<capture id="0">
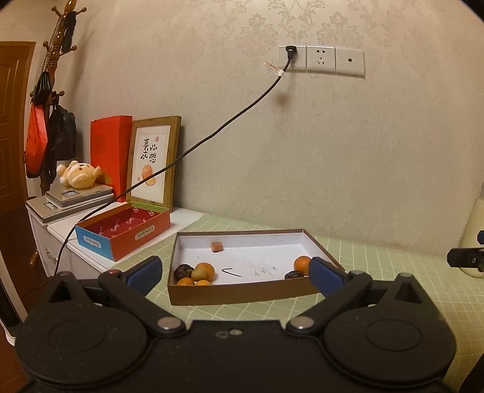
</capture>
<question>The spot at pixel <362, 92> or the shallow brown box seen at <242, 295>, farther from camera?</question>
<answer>The spot at pixel <362, 92>.</answer>
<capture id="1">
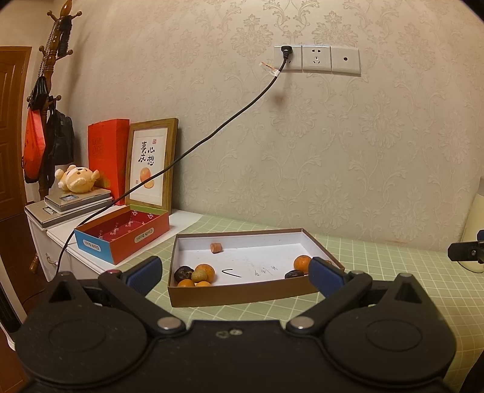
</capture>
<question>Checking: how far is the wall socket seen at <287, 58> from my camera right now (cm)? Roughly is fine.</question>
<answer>55cm.</answer>
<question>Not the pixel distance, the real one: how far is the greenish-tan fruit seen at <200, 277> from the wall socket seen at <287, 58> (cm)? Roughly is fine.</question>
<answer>63cm.</answer>
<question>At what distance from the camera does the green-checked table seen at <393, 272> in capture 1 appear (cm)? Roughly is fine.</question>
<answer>43cm.</answer>
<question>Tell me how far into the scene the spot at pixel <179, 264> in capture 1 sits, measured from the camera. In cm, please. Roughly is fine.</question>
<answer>49cm.</answer>
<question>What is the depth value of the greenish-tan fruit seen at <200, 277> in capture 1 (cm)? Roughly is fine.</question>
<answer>40cm.</answer>
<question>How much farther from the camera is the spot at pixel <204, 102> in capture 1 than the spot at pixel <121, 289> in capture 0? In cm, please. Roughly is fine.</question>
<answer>64cm.</answer>
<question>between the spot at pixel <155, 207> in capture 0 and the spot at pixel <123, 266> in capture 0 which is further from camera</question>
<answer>The spot at pixel <155, 207> in capture 0.</answer>
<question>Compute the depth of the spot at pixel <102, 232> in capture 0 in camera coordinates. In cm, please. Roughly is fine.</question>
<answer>59cm.</answer>
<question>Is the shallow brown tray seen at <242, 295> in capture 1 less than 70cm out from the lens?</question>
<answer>Yes.</answer>
